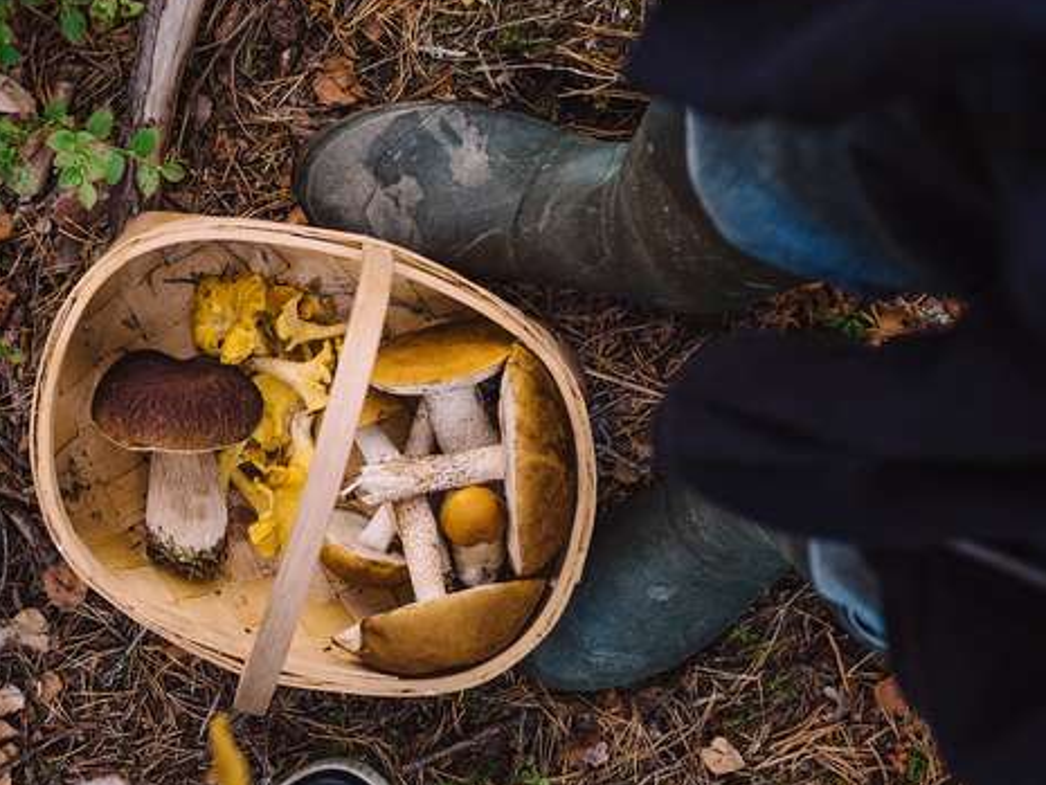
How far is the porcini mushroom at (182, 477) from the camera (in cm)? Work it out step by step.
Opposite edges: (196, 354), (196, 578)
Real span: about 34.7 cm
Apparent span = 578 - 354 = 224 px
Focal length: about 1190 px
Depth = focal length * real span / apparent span = 1190 * 34.7 / 224 = 184.3 cm
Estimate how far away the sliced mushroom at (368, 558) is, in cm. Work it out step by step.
Opposite edges: (320, 560), (404, 561)
Real span: about 13.9 cm
Apparent span = sqrt((404 - 320)^2 + (561 - 560)^2) = 84 px
Depth = focal length * real span / apparent span = 1190 * 13.9 / 84 = 196.9 cm
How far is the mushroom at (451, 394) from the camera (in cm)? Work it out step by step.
Opposite edges: (379, 352), (512, 352)
Real span: about 21.2 cm
Apparent span = 512 - 379 = 133 px
Depth = focal length * real span / apparent span = 1190 * 21.2 / 133 = 189.7 cm
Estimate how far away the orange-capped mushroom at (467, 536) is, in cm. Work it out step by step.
Opposite edges: (471, 486), (471, 586)
Real span: about 15.9 cm
Apparent span = 586 - 486 = 100 px
Depth = focal length * real span / apparent span = 1190 * 15.9 / 100 = 189.2 cm
